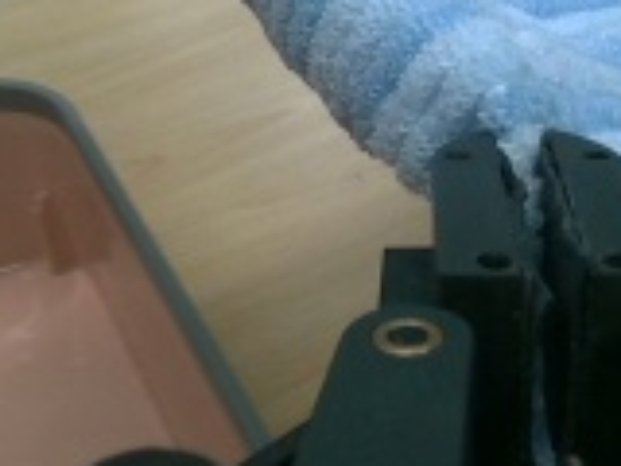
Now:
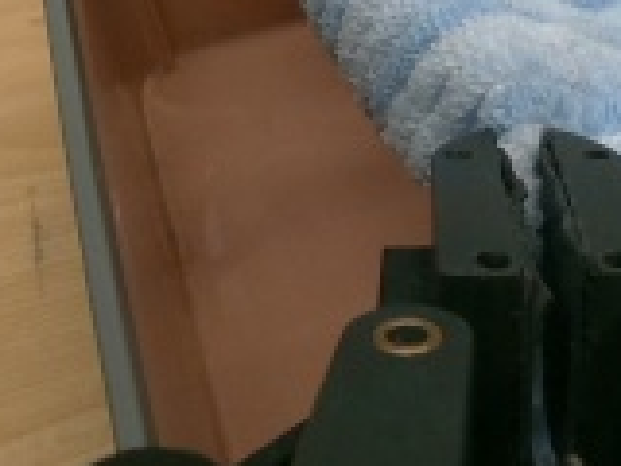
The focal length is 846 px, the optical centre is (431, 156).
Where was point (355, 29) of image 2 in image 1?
moved
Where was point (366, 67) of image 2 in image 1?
moved
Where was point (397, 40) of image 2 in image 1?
moved
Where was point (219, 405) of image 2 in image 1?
out of view
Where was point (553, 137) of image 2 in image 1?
moved
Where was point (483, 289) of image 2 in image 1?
on the gripper
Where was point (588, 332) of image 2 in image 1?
on the gripper
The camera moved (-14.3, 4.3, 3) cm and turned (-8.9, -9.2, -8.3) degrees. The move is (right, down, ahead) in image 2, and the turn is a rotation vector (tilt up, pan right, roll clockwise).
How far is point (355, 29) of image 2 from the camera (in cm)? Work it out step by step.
In image 1: it moved, so can't triangulate
Estimated depth: about 13.7 cm
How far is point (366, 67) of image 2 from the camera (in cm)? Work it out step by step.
In image 1: it moved, so can't triangulate
Estimated depth: about 13.7 cm
